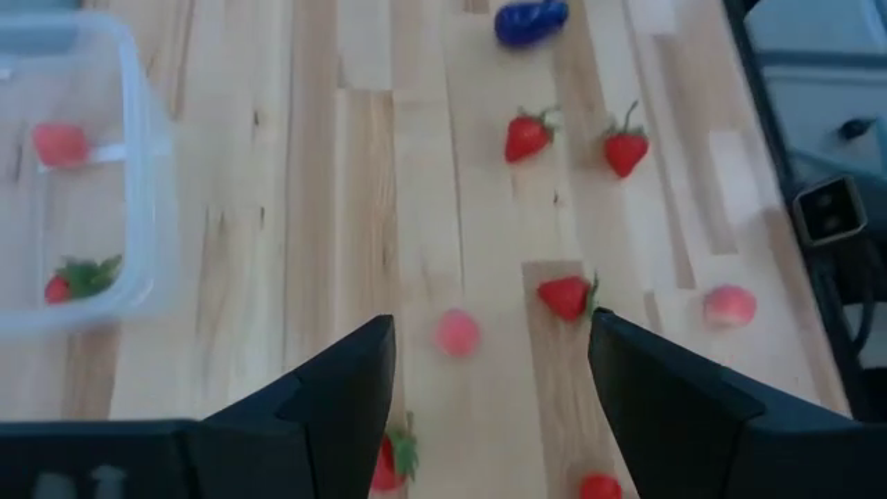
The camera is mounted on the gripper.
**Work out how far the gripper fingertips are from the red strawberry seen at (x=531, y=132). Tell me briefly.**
Around 24.9 cm to the red strawberry seen at (x=531, y=132).

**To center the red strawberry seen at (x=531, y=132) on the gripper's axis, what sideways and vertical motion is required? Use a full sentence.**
The gripper should go 5.0 cm to the right and 2.7 cm up.

